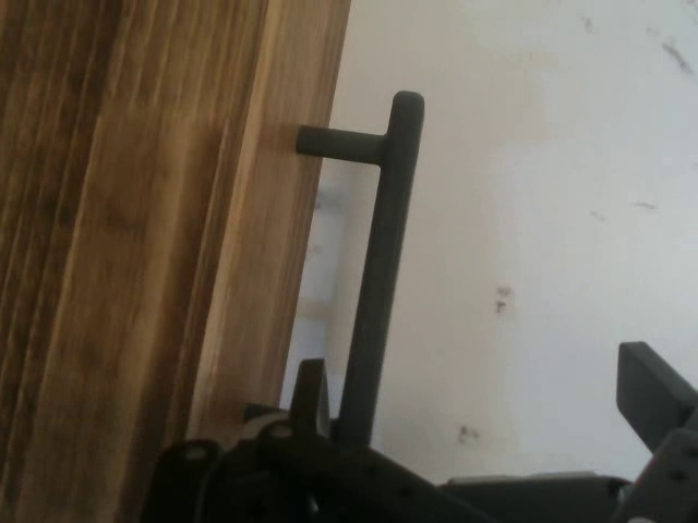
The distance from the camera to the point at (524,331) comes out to 35.7 cm.
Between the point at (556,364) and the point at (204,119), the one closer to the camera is the point at (204,119).
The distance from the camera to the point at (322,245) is 37.5 cm.
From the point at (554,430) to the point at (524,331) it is 5.4 cm.
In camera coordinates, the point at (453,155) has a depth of 37.2 cm.
